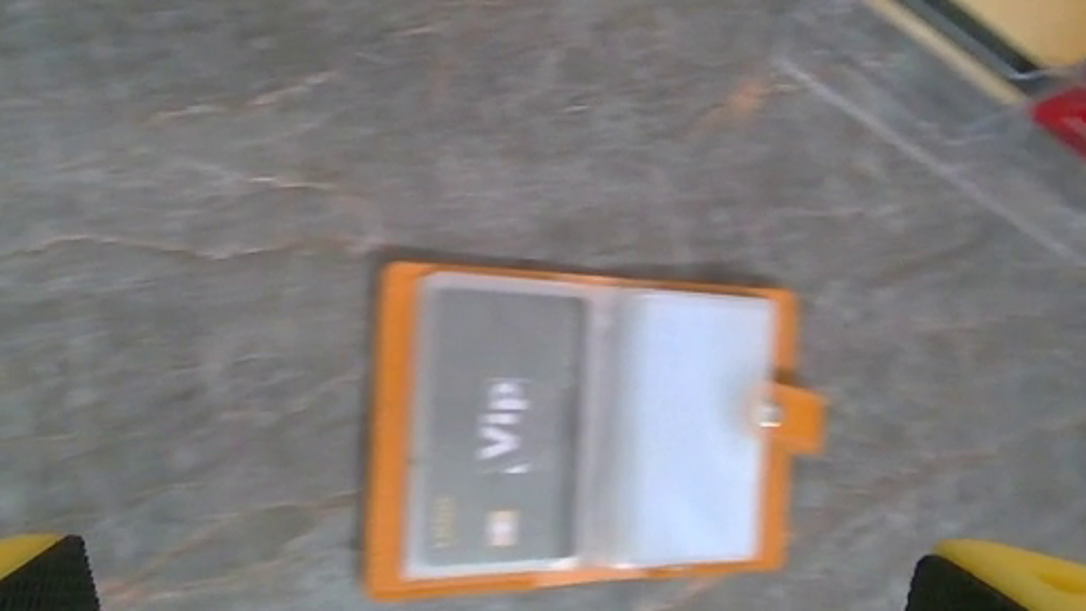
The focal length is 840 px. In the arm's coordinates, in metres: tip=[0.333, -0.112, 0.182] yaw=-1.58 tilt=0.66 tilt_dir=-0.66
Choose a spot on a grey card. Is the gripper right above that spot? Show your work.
Grey card: pixel (497, 372)
Where the gripper would land: (265, 422)
Offset right in the picture ≈ 0.071 m
Offset up in the picture ≈ 0.014 m
Picture right, in the arm's axes = (cos(yaw), sin(yaw)) = (cos(-1.58), sin(-1.58)) = (-0.009, -1.000)
Picture up, in the arm's axes = (-sin(yaw), cos(yaw)) = (1.000, -0.009)
Move = offset right × picture right + offset up × picture up = 0.071 × (-0.009, -1.000) + 0.014 × (1.000, -0.009) = (0.013, -0.071) m
New position = tip + move = (0.333, -0.112) + (0.013, -0.071) = (0.346, -0.183) m
Distance to move = √(0.013² + (-0.071)²) = 0.072 m
Lined up (within 0.02 m)? 0.072 ≥ 0.02, so no
